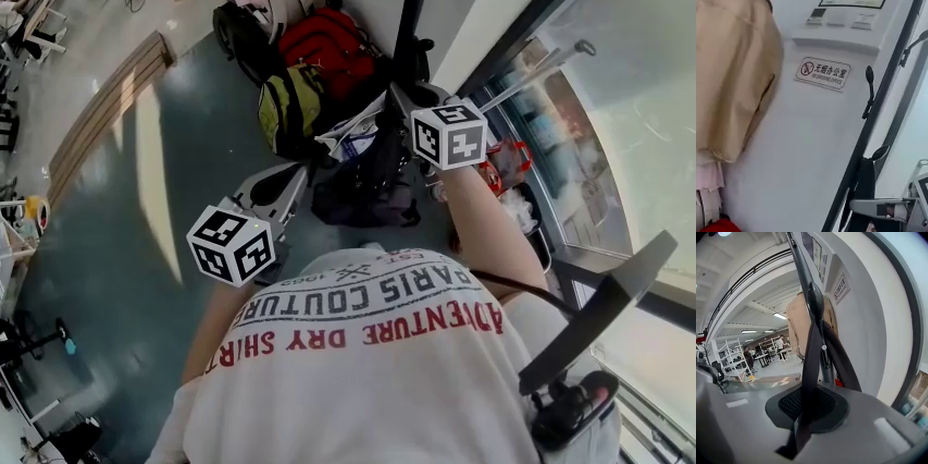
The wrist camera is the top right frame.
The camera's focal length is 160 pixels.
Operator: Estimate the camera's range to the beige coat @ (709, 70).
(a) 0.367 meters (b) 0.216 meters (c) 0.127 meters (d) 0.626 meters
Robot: d
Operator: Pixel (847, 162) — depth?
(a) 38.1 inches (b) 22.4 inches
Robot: b
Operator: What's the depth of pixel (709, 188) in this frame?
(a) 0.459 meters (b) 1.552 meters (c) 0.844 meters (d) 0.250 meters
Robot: c
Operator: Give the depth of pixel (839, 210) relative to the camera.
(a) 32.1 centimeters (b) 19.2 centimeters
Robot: a
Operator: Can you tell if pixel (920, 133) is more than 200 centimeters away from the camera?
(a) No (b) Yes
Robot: a
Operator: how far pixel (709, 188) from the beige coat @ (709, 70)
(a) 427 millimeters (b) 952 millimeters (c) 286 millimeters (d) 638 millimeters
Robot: d
